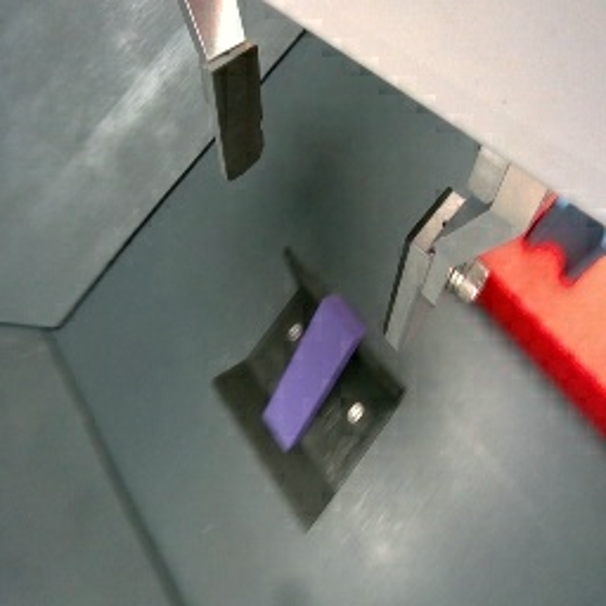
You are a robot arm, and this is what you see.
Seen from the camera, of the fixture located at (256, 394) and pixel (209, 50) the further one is the fixture located at (256, 394).
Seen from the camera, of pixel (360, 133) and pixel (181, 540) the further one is pixel (360, 133).
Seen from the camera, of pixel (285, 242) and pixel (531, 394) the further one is pixel (285, 242).
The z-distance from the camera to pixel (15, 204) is 36.3cm.
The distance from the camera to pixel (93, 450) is 35.0cm.
